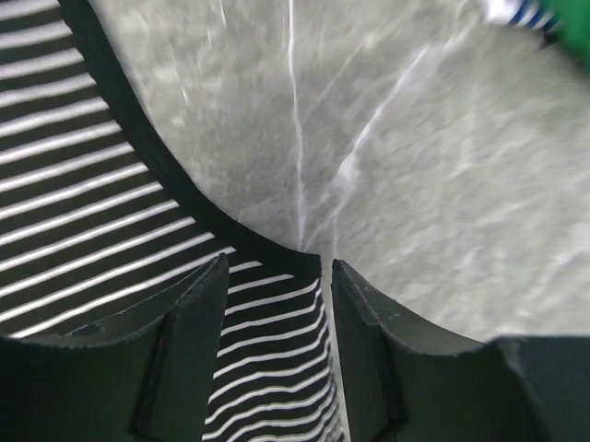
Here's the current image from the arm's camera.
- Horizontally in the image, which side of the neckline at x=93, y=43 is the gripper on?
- Right.
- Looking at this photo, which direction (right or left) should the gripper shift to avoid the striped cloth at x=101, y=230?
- Right.
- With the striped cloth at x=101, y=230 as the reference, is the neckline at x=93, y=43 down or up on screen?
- Up.
